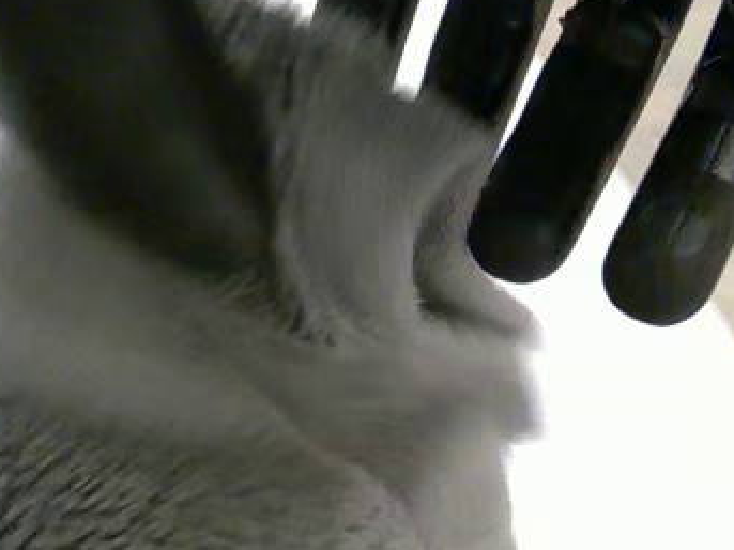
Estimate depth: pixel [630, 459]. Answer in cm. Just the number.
40.8
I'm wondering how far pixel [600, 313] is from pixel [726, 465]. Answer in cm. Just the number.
11.2
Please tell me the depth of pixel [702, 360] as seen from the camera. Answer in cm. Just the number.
55.2
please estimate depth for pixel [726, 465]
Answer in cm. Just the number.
46.9
